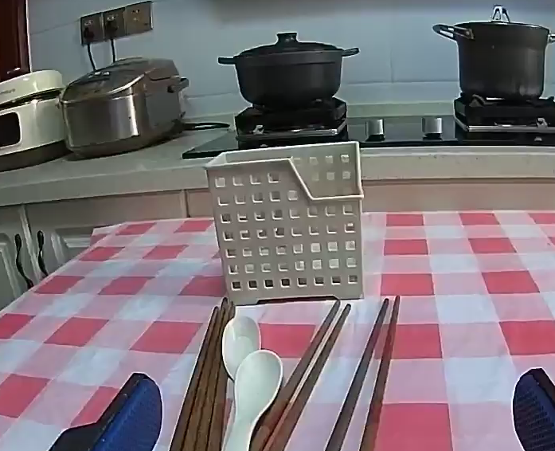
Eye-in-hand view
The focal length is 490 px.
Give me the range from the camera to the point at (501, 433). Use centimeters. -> 27.6cm.
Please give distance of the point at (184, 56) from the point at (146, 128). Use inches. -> 14.4in.
